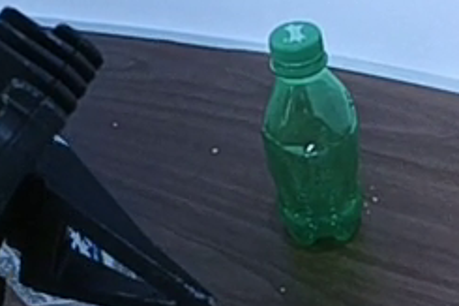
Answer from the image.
Prompt: Would a line sliding down from the top of the photo reach the bottle at (x=310, y=130) before the cap at (x=296, y=44)?
Response: no

Prompt: Would someone be mistaken to describe the cap at (x=296, y=44) as bigger than the bottle at (x=310, y=130)?
Response: yes

Prompt: Is this statement true or false: the cap at (x=296, y=44) is smaller than the bottle at (x=310, y=130) in real life?
Response: true

